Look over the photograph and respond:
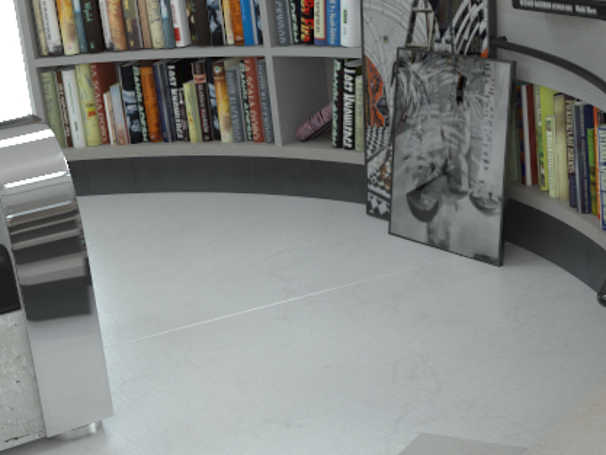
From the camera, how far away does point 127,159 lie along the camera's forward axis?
4.61 meters

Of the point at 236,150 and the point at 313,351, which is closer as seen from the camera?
the point at 313,351

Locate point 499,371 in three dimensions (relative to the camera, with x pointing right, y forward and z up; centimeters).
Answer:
(43, 281, -31)

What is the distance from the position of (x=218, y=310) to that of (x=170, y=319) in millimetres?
127

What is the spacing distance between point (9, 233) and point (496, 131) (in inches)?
56.6

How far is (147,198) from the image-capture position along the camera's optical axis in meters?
4.56

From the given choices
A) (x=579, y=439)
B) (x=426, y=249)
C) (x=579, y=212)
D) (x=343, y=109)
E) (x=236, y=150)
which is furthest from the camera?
(x=236, y=150)

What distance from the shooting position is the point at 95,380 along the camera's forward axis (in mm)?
2677

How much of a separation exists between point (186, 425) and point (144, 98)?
6.80 feet

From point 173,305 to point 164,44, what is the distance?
131cm

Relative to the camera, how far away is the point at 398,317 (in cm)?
319

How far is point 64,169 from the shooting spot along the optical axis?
2.59 m

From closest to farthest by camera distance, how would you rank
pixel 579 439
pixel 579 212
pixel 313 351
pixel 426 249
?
pixel 579 439 < pixel 313 351 < pixel 579 212 < pixel 426 249

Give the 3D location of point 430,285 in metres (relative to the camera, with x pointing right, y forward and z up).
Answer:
(0.34, 3.38, -0.15)

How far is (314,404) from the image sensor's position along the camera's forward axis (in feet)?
9.02

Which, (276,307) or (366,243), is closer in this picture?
(276,307)

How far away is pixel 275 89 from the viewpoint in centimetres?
429

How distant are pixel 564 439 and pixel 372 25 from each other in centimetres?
233

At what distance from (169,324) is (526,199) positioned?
1.03 m

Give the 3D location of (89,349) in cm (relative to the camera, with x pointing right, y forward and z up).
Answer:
(-44, 266, -25)

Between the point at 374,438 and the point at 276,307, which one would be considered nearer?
the point at 374,438

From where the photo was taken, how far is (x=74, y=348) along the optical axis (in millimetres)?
2639

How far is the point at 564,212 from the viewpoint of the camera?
3.33 meters
